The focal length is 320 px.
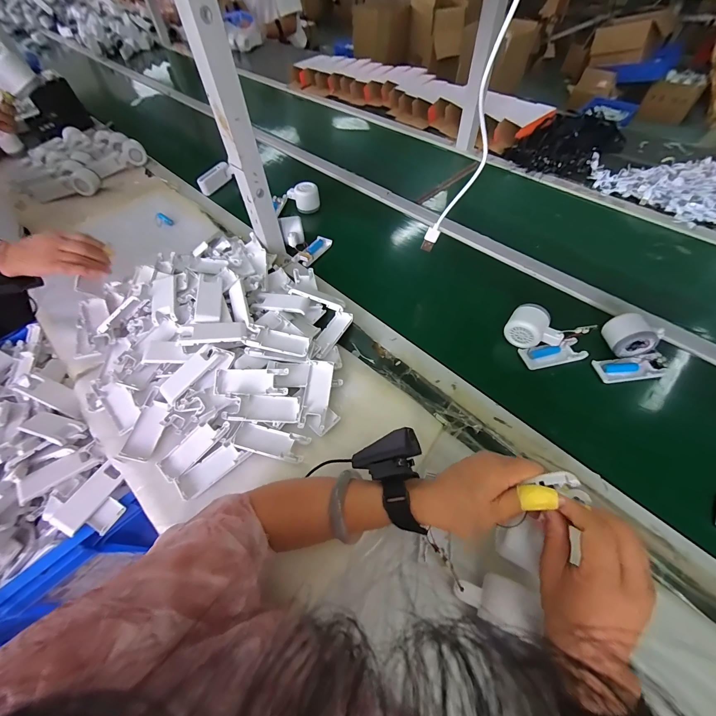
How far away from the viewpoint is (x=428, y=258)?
764mm

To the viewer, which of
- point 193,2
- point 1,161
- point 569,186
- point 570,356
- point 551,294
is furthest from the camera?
point 1,161

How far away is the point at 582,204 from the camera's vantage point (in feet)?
2.43

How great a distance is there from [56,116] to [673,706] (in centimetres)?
194.2

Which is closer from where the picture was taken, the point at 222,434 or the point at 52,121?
the point at 222,434

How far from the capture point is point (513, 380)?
568mm

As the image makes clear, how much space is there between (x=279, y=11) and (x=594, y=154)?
202.1cm

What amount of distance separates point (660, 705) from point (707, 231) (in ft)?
2.78

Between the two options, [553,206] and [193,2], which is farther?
[553,206]

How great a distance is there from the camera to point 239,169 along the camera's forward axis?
1.811 ft

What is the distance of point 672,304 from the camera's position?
62.3 cm

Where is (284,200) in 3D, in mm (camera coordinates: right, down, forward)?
(-189, -404, 823)

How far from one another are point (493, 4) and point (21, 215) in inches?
49.55

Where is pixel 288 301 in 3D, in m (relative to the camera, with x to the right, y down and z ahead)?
(-0.124, -0.102, 0.575)

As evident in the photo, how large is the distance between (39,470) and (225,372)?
0.31m

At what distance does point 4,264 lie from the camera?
495 millimetres

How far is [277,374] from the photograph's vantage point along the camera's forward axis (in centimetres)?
47.7

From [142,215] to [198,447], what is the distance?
65.0cm

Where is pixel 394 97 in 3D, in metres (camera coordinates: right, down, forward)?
(0.127, -0.913, 1.129)

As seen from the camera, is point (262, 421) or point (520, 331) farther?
point (520, 331)

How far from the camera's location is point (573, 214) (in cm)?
73.0

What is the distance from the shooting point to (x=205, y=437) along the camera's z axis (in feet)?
1.52

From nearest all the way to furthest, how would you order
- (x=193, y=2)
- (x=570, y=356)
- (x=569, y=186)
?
(x=193, y=2) → (x=570, y=356) → (x=569, y=186)
